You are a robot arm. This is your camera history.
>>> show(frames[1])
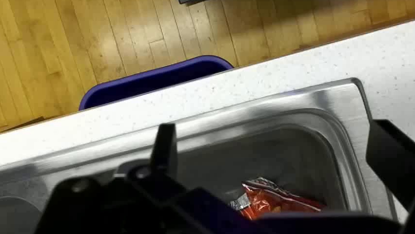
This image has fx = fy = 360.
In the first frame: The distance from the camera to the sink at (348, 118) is 406 mm.
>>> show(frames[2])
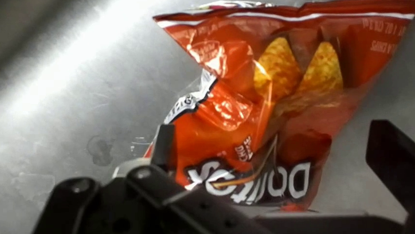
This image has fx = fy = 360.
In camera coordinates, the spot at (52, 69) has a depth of 245 mm.
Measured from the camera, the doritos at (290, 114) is 177 mm away.
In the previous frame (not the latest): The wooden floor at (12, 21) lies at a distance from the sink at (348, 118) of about 1336 mm.
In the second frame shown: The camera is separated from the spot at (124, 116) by 251 mm.
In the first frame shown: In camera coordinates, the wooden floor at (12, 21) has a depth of 1325 mm.
